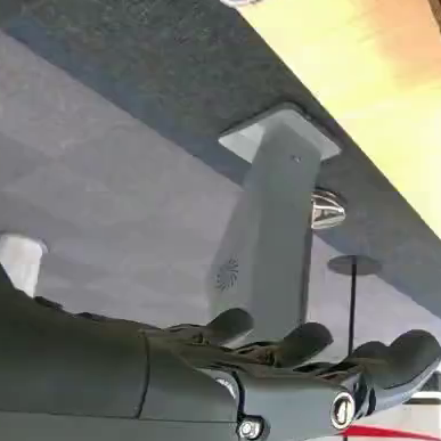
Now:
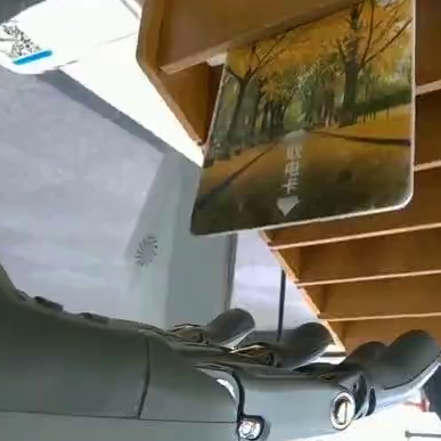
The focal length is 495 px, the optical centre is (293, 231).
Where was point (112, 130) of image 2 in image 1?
[193, 165]
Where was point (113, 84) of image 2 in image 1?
[289, 35]
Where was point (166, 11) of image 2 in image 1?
out of view
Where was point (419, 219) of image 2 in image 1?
out of view
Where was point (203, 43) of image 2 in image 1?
out of view
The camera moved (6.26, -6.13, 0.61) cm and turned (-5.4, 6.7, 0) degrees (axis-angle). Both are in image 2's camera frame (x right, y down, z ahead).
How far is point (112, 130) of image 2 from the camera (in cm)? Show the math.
Match in image 1: (193, 165)
Lens distortion: small
Corrected for the turn = (193, 165) rotated by (5.4, -6.7, 0) degrees = (129, 114)
Parallax in x = 129 − 112 = 17 px
Pixels from centre = 129 − 293 = -164 px
Depth = (focal length × move right − pixels from centre × move ahead) ÷ parallax = (495 × 6.26 − (-164) × 0.61) ÷ 17 = (3098.7 − (-100.04)) ÷ 17 = 3198.74 ÷ 17 = 188.2 cm
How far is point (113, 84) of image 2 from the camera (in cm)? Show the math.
Match in image 1: (289, 35)
Lens distortion: small
Corrected for the turn = (289, 35) rotated by (5.4, -6.7, 0) degrees = (229, -23)
Parallax in x = 229 − 113 = 116 px
Pixels from centre = 229 − 293 = -64 px
Depth = (focal length × move right − pixels from centre × move ahead) ÷ parallax = (495 × 6.26 − (-64) × 0.61) ÷ 116 = (3098.7 − (-39.04)) ÷ 116 = 3137.74 ÷ 116 = 27.0 cm
